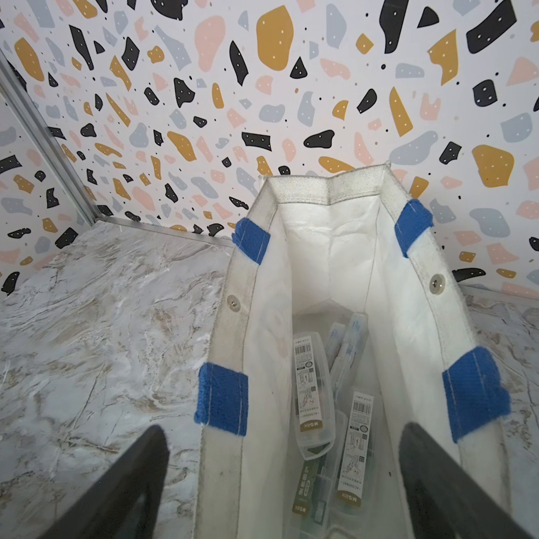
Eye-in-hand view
Lateral offset, tool tip to the bag at (337, 242)? No need to be exact. Tell me briefly.
=> About 0.06 metres to the right, I think.
Distance from the jaw tips to the bag at (337, 242) along the approach axis? No need to be exact. Tell me briefly.
=> The bag at (337, 242) is 0.28 metres ahead.
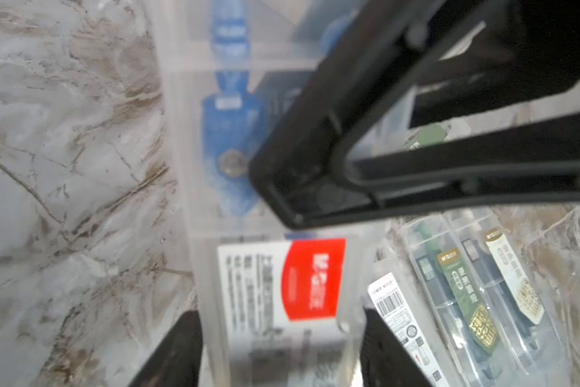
Lateral offset, tool tip to the white barcode label at (384, 292)? No need to be exact. Tell me briefly.
=> About 0.08 metres to the right, I think.
Distance from the jaw tips to the white barcode label at (384, 292) along the approach axis? No need to be exact. Tell me briefly.
=> The white barcode label at (384, 292) is 0.11 metres ahead.
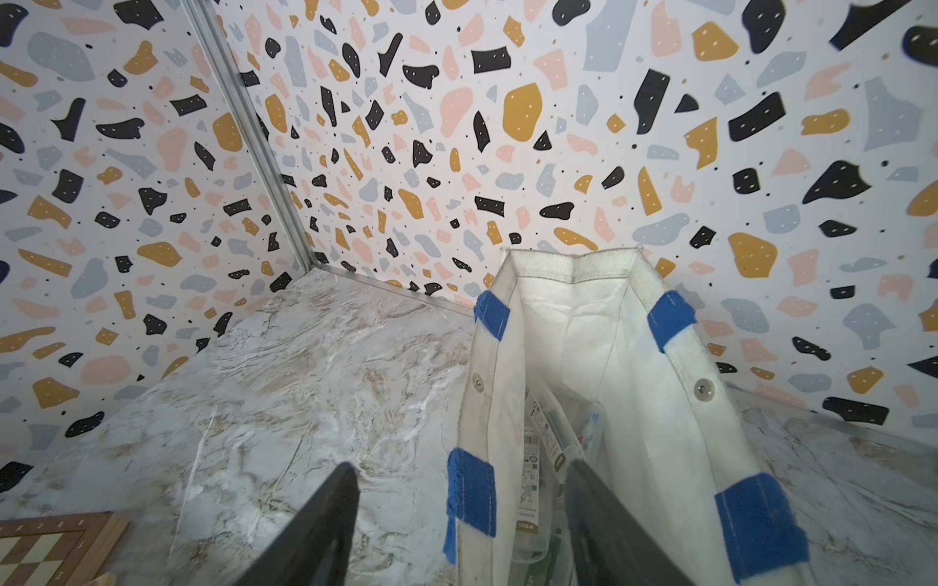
Lateral offset, tool tip to the canvas bag at (581, 320)? No need to be exact. Tell me briefly.
=> About 0.13 metres to the right, I think.
Distance from the jaw tips to the canvas bag at (581, 320) along the approach axis? No need to be exact. Tell me briefly.
=> The canvas bag at (581, 320) is 0.25 metres ahead.
